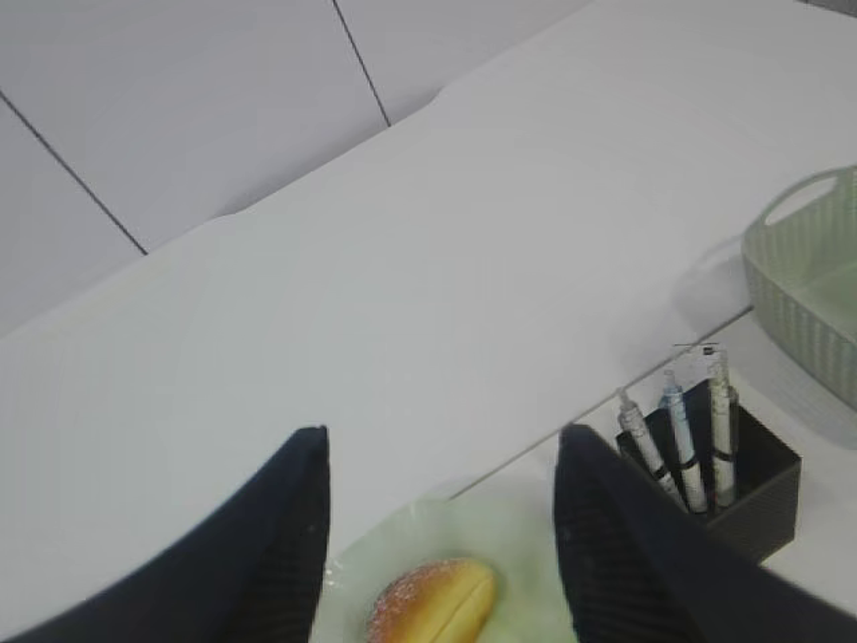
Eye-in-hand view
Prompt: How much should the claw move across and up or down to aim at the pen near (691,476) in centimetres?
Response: 15.7 cm to the right and 17.5 cm down.

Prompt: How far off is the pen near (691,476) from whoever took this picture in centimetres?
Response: Roughly 40.8 cm.

